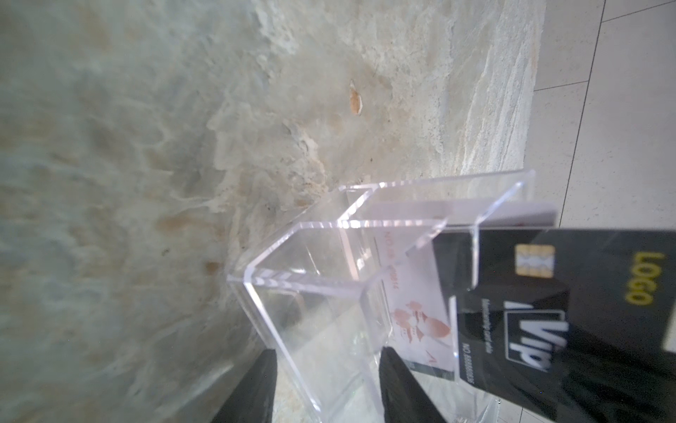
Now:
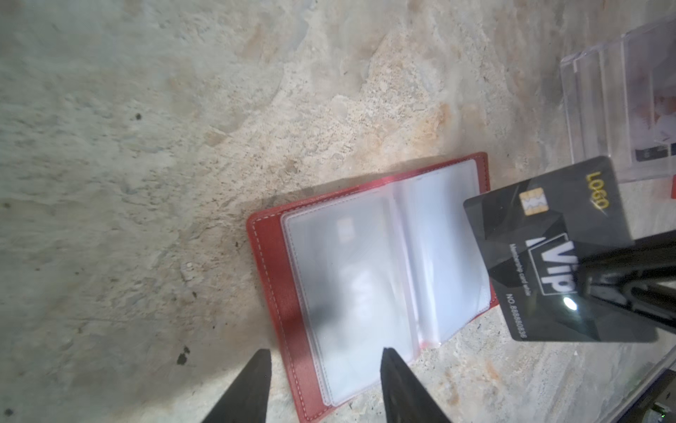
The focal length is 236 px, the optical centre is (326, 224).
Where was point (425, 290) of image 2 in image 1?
out of view
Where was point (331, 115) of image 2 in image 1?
out of view
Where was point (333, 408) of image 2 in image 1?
out of view
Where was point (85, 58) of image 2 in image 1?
out of view
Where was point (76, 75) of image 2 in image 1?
out of view
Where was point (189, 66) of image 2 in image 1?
out of view
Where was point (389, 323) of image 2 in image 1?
out of view
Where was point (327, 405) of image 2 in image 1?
out of view
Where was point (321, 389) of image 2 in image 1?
out of view
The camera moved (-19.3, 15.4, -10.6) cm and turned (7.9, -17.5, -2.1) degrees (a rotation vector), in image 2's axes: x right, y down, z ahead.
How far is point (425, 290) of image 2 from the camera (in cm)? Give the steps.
Same point in image 1: out of view, so can't triangulate
Depth ≈ 15.0 cm
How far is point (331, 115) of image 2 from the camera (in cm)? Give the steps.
Same point in image 1: out of view, so can't triangulate
Depth ≈ 12.1 cm
